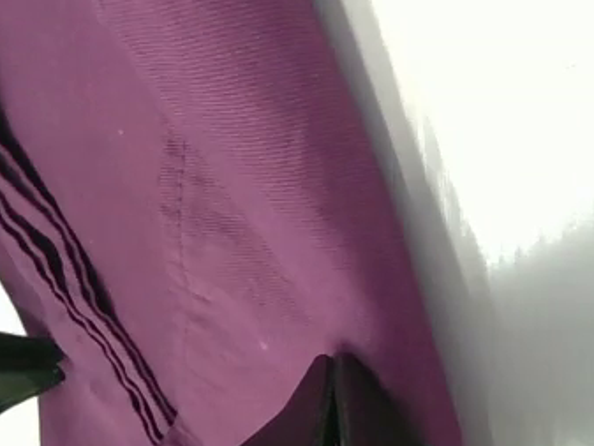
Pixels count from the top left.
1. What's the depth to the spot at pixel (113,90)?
6.7 inches.
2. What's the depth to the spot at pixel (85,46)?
6.8 inches.
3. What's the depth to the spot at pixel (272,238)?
5.3 inches.
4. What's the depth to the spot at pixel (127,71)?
6.4 inches.
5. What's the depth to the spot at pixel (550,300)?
4.0 inches.
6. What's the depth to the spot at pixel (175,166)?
6.3 inches.
